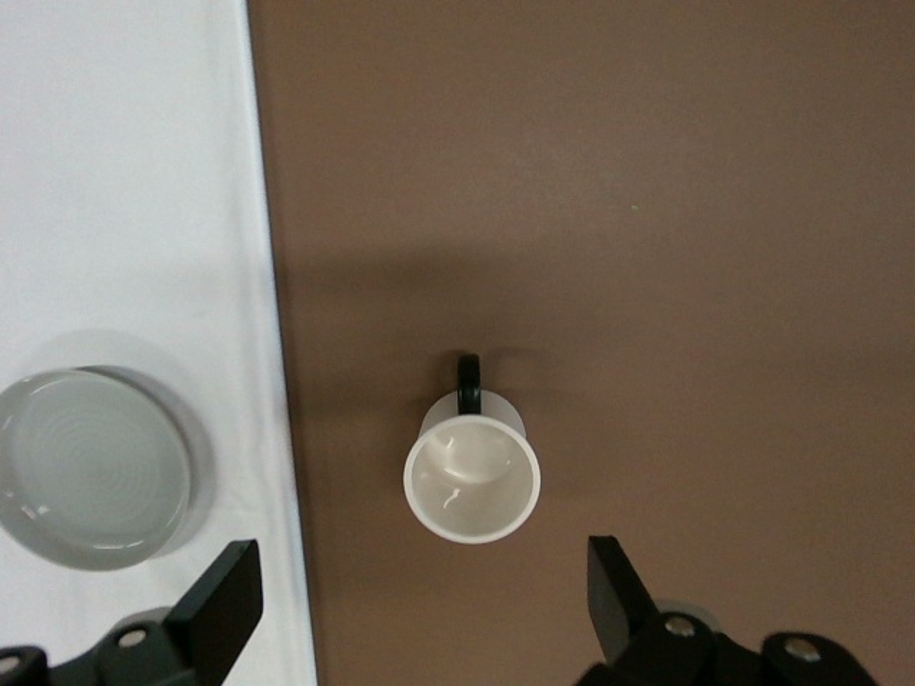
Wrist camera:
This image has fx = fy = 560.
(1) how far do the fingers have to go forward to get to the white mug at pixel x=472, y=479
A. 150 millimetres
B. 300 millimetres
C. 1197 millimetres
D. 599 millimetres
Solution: B. 300 millimetres
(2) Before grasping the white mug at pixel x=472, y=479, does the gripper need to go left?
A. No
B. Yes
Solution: A. No
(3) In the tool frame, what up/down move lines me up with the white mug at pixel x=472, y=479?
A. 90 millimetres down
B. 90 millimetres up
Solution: A. 90 millimetres down
